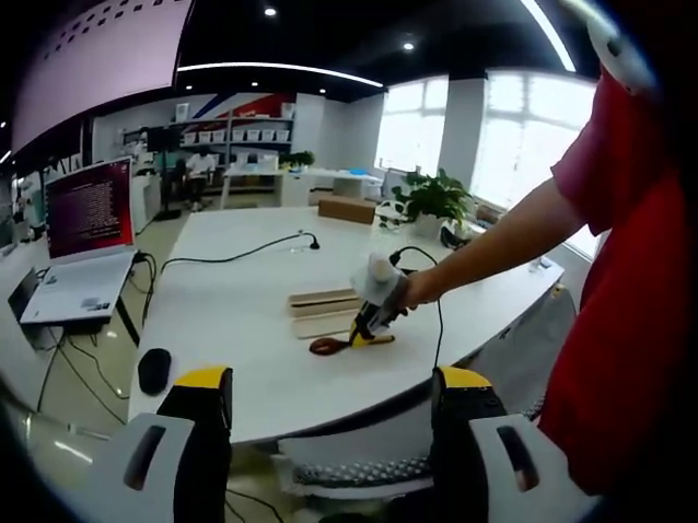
Question: What distance separates the spot at pixel column 433, row 213 from the camera?
Answer: Roughly 1.12 metres

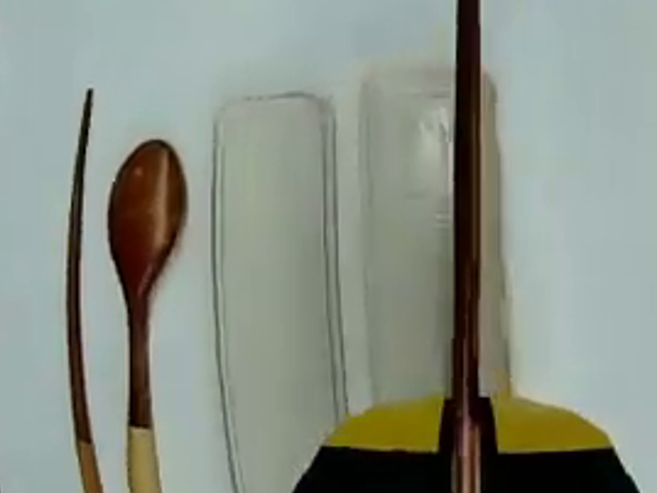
Question: What distance separates the spot at pixel column 582, row 359 from the camera?
Answer: Roughly 0.19 metres

